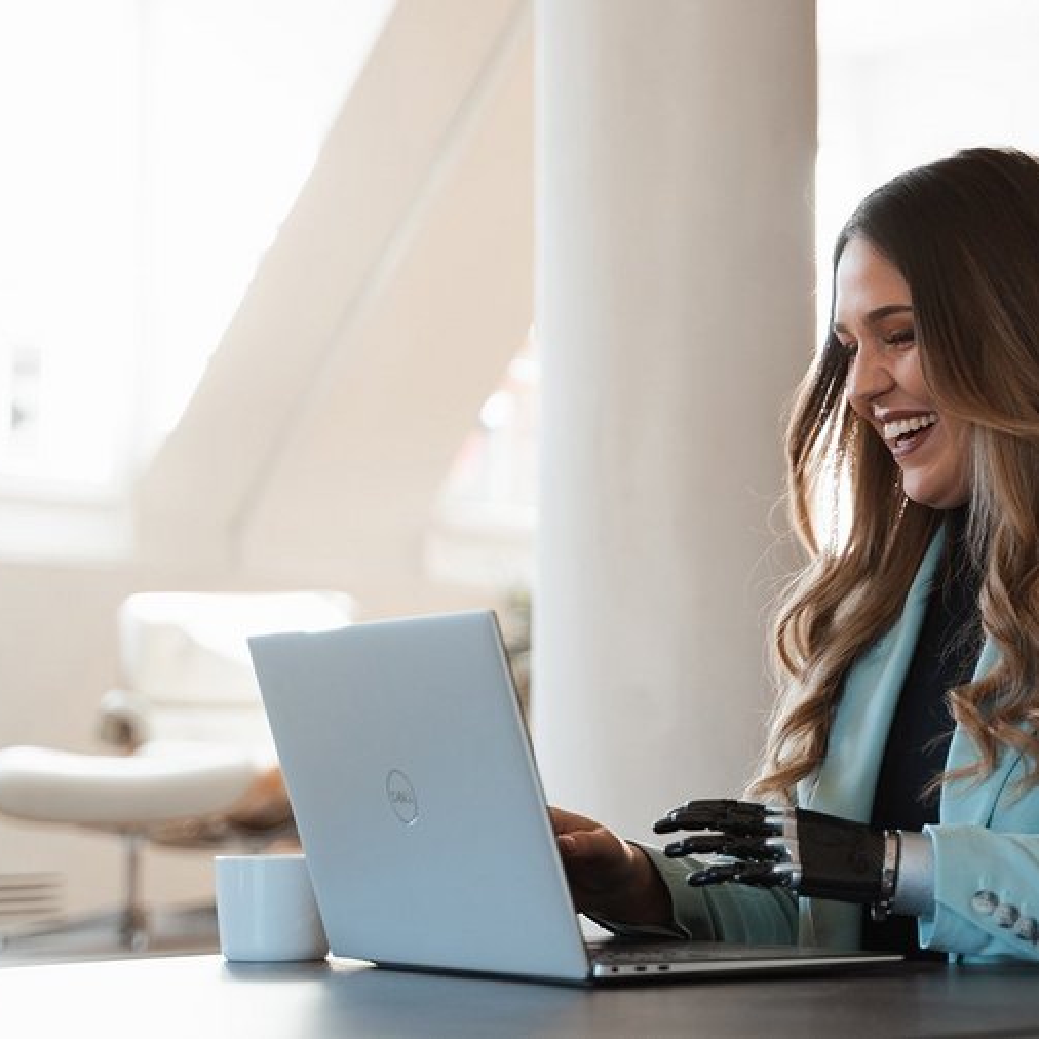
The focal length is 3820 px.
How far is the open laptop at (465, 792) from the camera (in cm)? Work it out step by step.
Edges: (249, 641), (894, 959)
Physical span ≈ 43.9 cm
Span in pixels = sqrt((894 - 249)^2 + (959 - 641)^2) = 719 px
Distance = focal length * physical span / span in pixels = 3820 * 43.9 / 719 = 233.2 cm
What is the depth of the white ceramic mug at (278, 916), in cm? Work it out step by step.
Edges: (215, 909), (319, 909)
Physical span ≈ 6.9 cm
Span in pixels = 319 - 215 = 104 px
Distance = focal length * physical span / span in pixels = 3820 * 6.9 / 104 = 253.4 cm
